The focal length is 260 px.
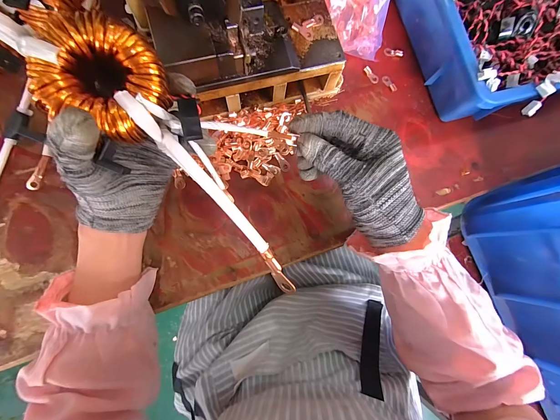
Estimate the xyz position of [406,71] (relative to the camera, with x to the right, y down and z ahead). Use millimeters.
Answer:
(172, -188, 347)

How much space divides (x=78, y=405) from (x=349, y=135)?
1.011 ft

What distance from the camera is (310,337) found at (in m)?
0.34

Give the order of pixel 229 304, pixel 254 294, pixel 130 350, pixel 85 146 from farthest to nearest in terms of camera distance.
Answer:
1. pixel 254 294
2. pixel 229 304
3. pixel 130 350
4. pixel 85 146

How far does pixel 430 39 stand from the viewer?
318 millimetres

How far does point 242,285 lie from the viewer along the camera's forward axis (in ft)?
1.26

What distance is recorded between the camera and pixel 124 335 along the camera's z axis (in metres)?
0.23

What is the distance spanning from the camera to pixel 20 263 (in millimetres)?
274

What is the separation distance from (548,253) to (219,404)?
0.43 meters

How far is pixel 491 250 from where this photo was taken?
35.9cm

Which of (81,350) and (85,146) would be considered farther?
(81,350)

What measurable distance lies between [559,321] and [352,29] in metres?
0.44

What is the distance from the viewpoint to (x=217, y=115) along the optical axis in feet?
1.00

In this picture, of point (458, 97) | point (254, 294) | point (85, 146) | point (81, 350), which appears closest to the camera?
point (85, 146)

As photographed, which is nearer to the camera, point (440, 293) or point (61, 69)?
point (61, 69)

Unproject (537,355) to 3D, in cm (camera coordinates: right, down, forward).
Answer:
(34.2, 19.4, 34.0)

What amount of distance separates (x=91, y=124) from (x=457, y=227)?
45.1 cm

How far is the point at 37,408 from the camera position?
20.3 cm

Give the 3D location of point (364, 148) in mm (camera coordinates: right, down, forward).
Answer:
(67, -49, 204)

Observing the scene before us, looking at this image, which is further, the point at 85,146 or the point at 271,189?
the point at 271,189

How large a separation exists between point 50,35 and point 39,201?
0.683 ft

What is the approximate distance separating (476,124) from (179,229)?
15.97 inches

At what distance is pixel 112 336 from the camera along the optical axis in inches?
8.96
